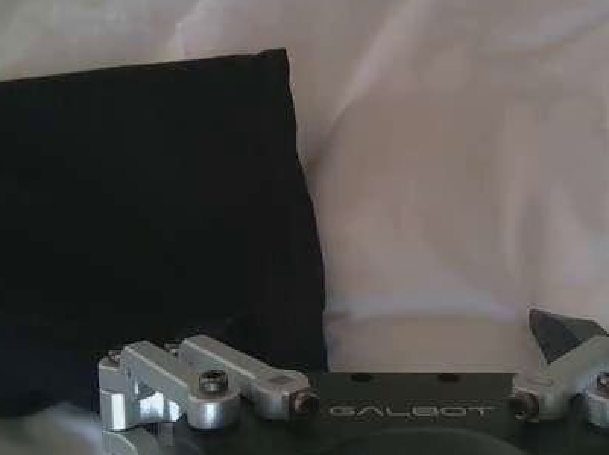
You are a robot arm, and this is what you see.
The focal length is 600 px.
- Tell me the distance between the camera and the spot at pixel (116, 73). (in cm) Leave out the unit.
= 27.9
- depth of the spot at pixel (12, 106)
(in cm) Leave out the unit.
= 27.0
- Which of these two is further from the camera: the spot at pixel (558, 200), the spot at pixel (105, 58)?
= spot at pixel (105, 58)
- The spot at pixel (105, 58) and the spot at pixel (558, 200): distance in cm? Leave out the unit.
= 24.7
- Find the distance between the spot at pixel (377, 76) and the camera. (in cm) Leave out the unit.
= 29.7
